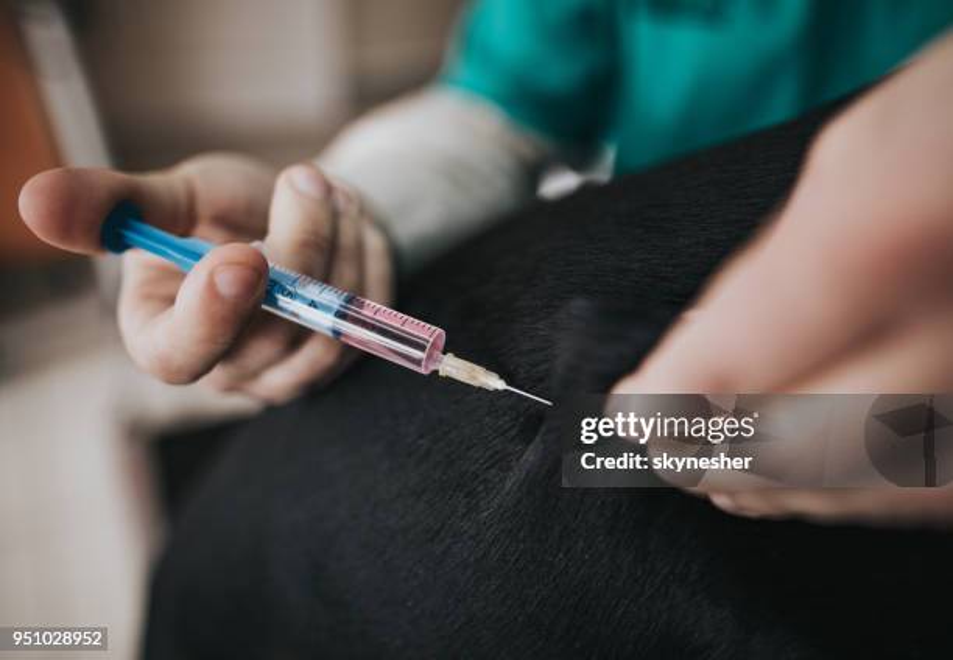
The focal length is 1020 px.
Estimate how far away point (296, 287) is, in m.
0.280
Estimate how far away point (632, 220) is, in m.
0.257
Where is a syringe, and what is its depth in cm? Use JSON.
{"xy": [320, 307], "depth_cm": 27.9}
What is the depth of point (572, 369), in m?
0.237
